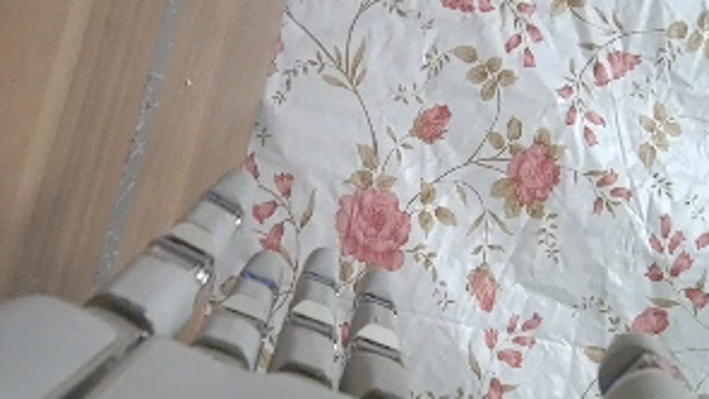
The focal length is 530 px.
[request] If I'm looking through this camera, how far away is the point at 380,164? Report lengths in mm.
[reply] The camera is 558 millimetres from the point at 380,164.
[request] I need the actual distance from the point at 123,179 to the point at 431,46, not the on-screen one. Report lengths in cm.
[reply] It's about 39.7 centimetres.
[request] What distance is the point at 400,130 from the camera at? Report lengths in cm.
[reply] Maybe 56.7 centimetres.
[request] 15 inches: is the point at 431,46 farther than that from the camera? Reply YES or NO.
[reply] YES
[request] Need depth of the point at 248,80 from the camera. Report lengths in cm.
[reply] The point at 248,80 sits about 47.7 centimetres away.
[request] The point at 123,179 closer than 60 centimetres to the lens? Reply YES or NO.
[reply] YES
